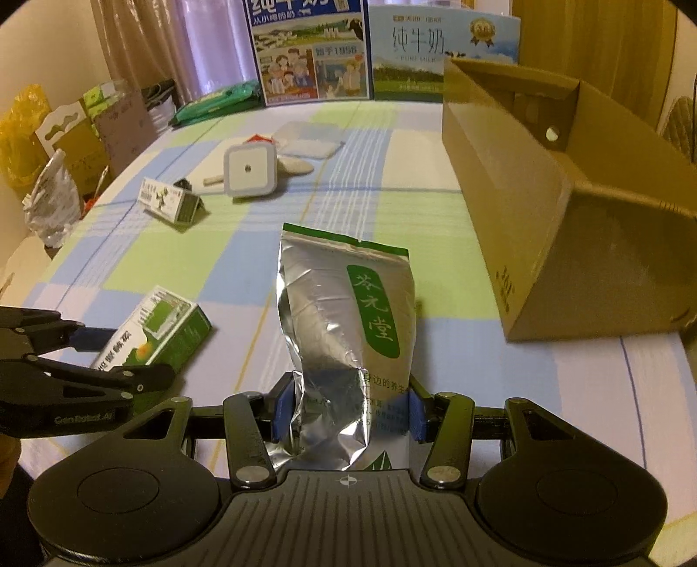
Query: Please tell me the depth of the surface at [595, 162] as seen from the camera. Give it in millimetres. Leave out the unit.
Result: 317
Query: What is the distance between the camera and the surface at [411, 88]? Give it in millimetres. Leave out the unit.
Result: 506
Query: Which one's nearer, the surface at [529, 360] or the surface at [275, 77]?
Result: surface at [529, 360]
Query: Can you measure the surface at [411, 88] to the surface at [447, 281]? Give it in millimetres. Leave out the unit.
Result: 455
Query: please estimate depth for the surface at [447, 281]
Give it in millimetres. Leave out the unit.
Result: 257
